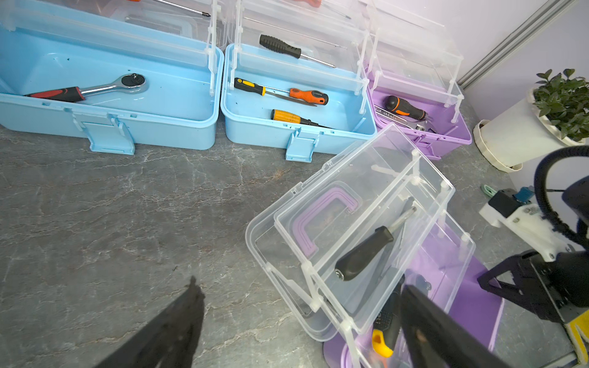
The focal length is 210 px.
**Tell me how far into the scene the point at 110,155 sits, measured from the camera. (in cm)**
About 28.9 cm.

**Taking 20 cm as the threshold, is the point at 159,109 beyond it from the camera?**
yes

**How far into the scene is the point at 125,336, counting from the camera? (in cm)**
Depth: 22.3 cm.

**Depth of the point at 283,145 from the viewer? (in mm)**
That's 374 mm.

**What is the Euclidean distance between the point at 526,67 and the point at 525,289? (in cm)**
I'd say 70.5 cm.

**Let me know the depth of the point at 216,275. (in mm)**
The depth is 272 mm.

